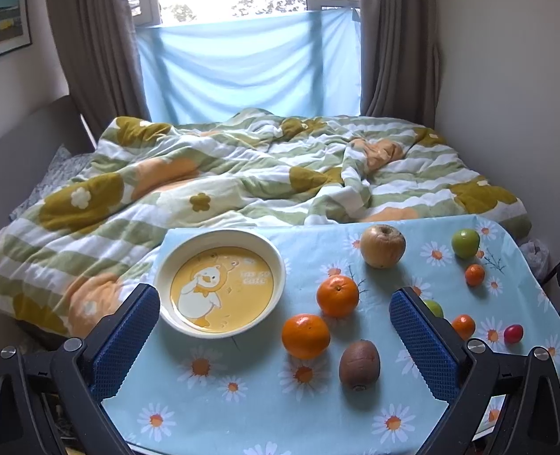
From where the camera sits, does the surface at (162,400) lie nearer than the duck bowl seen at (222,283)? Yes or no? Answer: Yes.
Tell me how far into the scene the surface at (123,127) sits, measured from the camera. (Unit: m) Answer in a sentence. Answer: From the viewpoint of this photo, the surface at (123,127) is 0.983 meters away.
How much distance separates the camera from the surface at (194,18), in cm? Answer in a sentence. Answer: The distance between the lens and the surface at (194,18) is 115.7 centimeters.
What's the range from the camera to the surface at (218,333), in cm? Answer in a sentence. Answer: The surface at (218,333) sits 34.6 centimeters from the camera.
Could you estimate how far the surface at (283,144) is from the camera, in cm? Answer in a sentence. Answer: Seen from the camera, the surface at (283,144) lies at a depth of 117.9 centimeters.
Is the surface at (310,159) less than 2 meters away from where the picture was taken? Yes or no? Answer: Yes.
